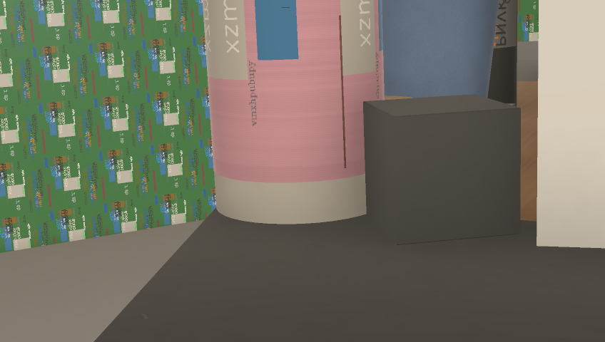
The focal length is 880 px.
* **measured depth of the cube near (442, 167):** 278 mm
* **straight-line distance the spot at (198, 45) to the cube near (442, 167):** 3747 mm
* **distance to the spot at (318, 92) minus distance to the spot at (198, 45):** -3644 mm
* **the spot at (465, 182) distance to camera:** 280 mm
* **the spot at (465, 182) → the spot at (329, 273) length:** 57 mm
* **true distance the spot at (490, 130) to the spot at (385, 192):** 39 mm
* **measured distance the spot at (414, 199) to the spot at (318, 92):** 53 mm
